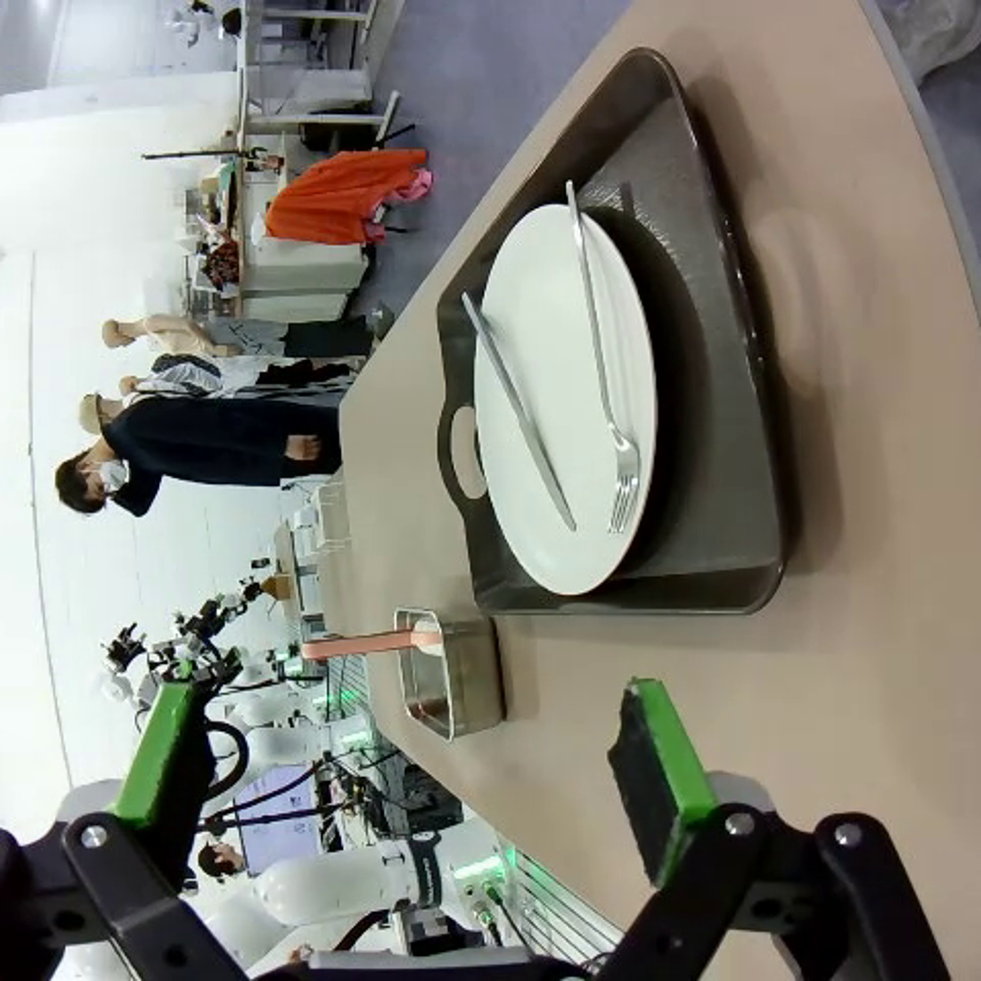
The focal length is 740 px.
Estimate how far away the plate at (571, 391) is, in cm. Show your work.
True size ≈ 25.5 cm
Opposite edges: (565, 207), (565, 593)
Size in pixels = 593 - 207 = 386 px
Distance = focal length · true size / size in pixels = 740 · 25.5 / 386 = 48.9 cm
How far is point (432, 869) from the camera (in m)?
1.080
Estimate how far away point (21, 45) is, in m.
3.314
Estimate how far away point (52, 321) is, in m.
4.134
